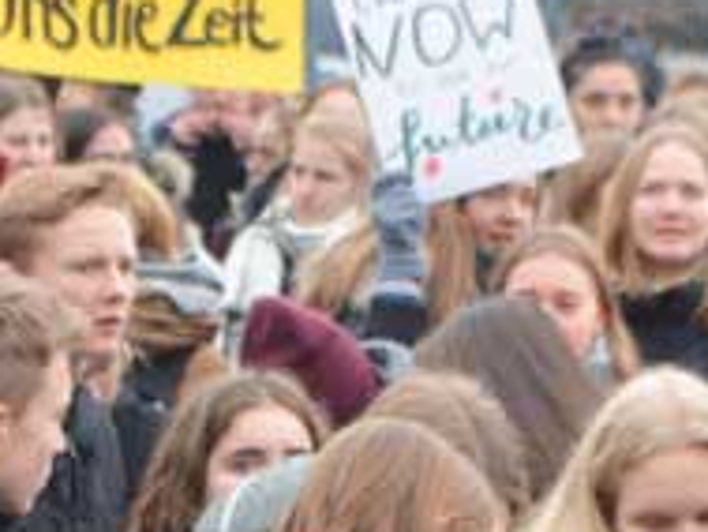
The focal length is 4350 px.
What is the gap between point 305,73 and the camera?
11834 millimetres

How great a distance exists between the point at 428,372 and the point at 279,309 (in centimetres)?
152

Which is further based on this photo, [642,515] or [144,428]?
[144,428]

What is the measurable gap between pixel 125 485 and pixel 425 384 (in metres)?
1.19

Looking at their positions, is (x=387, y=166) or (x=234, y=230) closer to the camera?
(x=387, y=166)

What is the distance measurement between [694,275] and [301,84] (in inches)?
58.8

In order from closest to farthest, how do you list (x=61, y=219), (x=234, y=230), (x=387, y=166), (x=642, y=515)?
(x=642, y=515)
(x=61, y=219)
(x=387, y=166)
(x=234, y=230)

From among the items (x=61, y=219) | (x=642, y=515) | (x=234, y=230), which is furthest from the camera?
(x=234, y=230)

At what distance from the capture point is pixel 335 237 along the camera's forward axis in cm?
1120

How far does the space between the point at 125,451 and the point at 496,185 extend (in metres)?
3.77

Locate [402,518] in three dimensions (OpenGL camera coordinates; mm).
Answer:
(63, -328, -5640)

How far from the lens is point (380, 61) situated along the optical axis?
12.5 meters

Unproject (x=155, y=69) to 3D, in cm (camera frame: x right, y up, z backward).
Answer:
(-53, 52, -1160)

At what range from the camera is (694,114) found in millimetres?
14085

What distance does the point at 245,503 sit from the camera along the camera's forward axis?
236 inches

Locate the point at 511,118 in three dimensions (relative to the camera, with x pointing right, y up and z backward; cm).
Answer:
(44, 41, -1205)

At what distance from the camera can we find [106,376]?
8.27 metres

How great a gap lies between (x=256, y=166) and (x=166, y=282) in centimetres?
623

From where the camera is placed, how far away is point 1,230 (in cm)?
834

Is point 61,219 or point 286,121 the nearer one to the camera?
point 61,219

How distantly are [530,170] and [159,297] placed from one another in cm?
302

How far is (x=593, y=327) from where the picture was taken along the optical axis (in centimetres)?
939

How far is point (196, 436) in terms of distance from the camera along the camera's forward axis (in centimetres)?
722
